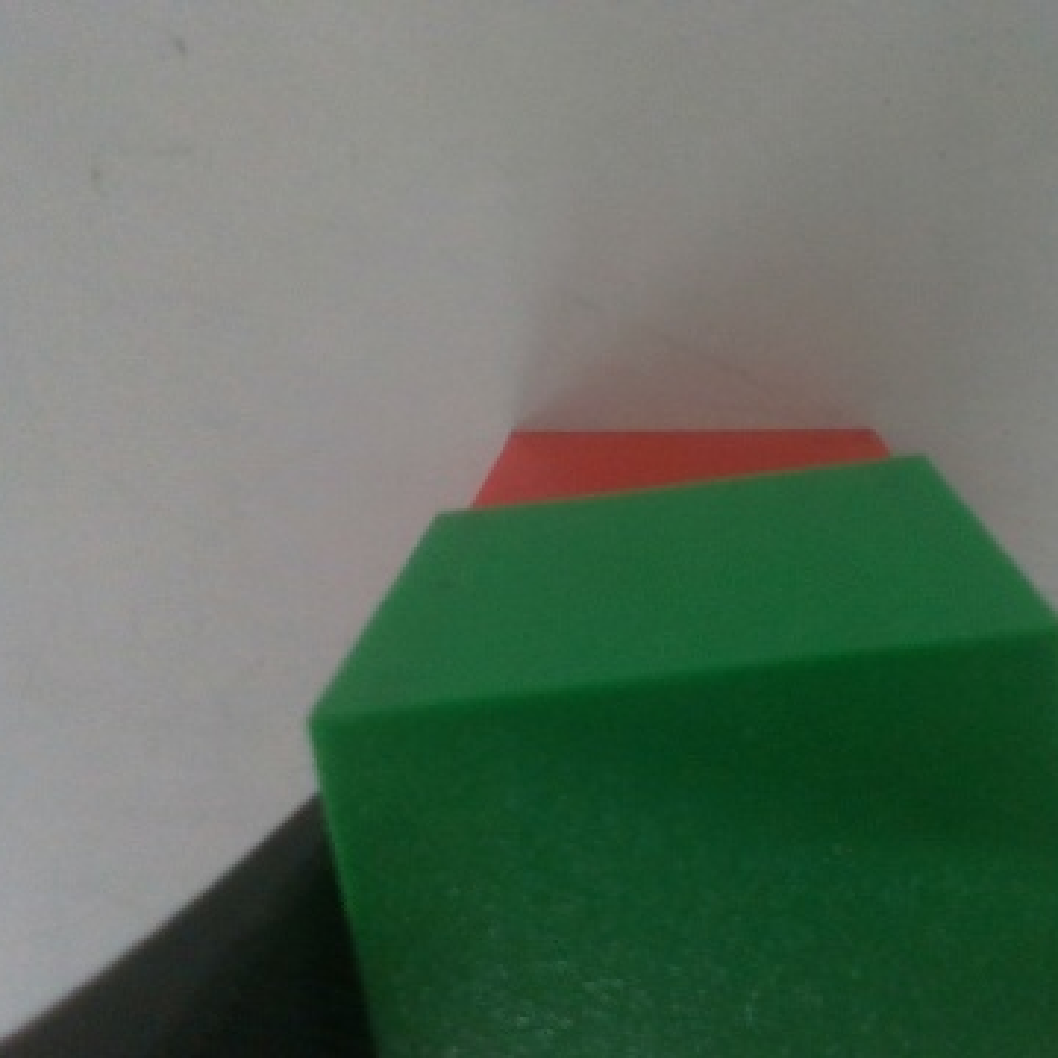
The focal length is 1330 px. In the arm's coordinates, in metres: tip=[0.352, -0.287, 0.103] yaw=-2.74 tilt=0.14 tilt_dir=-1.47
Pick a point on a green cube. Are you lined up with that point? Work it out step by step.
Green cube: pixel (697, 768)
Going straight down, the gripper lands at: (767, 855)
Error right in the image ≈ -0.006 m
Error up in the image ≈ 0.019 m
Image right, in the arm's axes = (cos(yaw), sin(yaw)) = (cos(-2.74), sin(-2.74)) = (-0.920, -0.391)
Image up, in the arm's axes = (-sin(yaw), cos(yaw)) = (0.391, -0.920)
Move = error right * image right + error up * image up = -0.006 * (-0.920, -0.391) + 0.019 * (0.391, -0.920) = (0.013, -0.015) m
New position = tip + move = (0.352, -0.287) + (0.013, -0.015) = (0.365, -0.302) m
Length of the move = sqrt(0.013^2 + (-0.015)^2) = 0.01985 m
Lined up (within 0.02 m)? 0.01985 < 0.02, so yes
